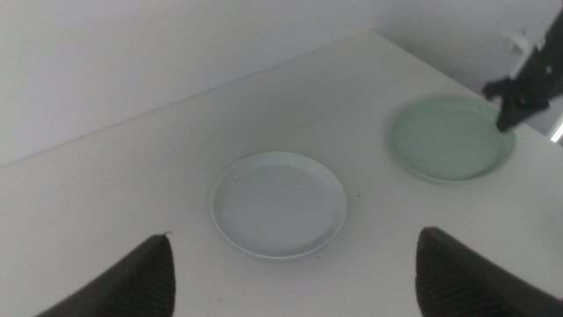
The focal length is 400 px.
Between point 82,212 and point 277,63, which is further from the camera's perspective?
point 277,63

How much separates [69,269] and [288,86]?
0.47 metres

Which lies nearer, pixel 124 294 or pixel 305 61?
pixel 124 294

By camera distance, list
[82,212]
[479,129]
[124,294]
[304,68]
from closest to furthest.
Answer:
[124,294]
[82,212]
[479,129]
[304,68]

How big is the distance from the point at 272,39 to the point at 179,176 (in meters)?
0.33

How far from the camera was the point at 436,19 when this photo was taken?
0.95m

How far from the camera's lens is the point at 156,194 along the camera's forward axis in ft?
1.89

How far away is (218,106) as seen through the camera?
71.5cm

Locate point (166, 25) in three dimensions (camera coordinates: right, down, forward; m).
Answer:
(-0.182, -0.207, 0.611)

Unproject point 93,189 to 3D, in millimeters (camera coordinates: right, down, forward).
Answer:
(-277, 42, 577)

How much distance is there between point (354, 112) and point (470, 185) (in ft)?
0.75

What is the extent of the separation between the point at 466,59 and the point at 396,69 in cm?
22.4

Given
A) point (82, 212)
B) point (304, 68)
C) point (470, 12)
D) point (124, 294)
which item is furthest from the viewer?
point (470, 12)

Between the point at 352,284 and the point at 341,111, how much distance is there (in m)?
0.33

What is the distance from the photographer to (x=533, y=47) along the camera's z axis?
0.53m

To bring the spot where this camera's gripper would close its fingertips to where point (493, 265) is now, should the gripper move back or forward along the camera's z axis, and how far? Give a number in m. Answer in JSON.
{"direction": "back", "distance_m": 0.026}

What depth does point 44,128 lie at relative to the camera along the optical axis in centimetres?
59.6

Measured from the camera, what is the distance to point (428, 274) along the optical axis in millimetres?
109

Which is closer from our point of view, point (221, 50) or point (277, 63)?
point (221, 50)

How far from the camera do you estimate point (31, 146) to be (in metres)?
0.60

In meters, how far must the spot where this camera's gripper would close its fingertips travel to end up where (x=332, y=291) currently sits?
0.39

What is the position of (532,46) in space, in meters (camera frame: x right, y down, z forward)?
(0.331, -0.153, 0.536)

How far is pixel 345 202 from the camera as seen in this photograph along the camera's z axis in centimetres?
55.4

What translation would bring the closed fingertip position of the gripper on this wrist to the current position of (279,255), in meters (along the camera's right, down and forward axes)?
(-0.012, 0.093, 0.388)

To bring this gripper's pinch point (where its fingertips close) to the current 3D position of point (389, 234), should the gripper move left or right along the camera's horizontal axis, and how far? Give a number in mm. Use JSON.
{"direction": "right", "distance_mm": 136}

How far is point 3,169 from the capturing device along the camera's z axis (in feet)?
1.96

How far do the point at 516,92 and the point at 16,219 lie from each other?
698 millimetres
